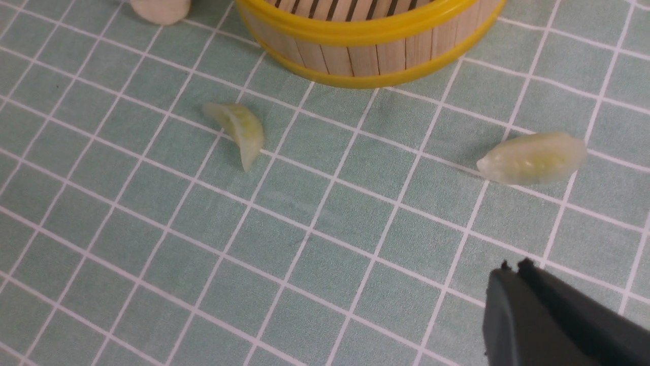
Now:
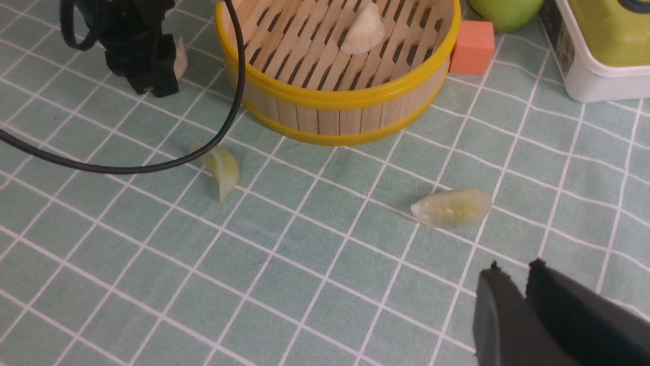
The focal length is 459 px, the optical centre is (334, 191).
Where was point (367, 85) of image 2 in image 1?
[411, 6]
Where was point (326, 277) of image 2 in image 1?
[376, 256]
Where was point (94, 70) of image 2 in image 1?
[90, 21]
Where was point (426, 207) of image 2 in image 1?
[497, 161]
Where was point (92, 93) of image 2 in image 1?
[91, 51]
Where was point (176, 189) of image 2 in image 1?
[195, 160]
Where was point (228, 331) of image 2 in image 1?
[268, 324]
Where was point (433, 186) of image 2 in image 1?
[506, 129]
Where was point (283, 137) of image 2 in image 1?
[312, 83]
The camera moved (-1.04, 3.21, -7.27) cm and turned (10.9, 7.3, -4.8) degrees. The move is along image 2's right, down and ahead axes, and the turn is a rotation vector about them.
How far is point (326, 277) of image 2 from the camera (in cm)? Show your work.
Same point in image 1: (376, 256)
Lens distortion: small
Corrected for the turn = (376, 256) rotated by (-10.9, -7.3, 4.8) degrees = (308, 349)
Parallax in y = 349 - 277 = 72 px
Pixels from centre = 349 - 191 = 158 px
Depth = (focal length · move down - pixels from centre · move ahead) / parallax = (459 · 3.21 - 158 · (-7.27)) / 72 = (1473.39 - (-1148.66)) / 72 = 2622.05 / 72 = 36.4 cm
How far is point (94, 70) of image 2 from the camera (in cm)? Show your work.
Same point in image 1: (90, 21)
Lens distortion: small
Corrected for the turn = (90, 21) rotated by (-10.9, -7.3, 4.8) degrees = (38, 84)
Parallax in x = 38 - 94 = -56 px
Pixels from centre = 38 - 334 = -296 px
Depth = (focal length · move right - pixels from centre · move ahead) / parallax = (459 · (-1.04) - (-296) · (-7.27)) / (-56) = (-477.36 - 2151.92) / (-56) = -2629.28 / (-56) = 47.0 cm
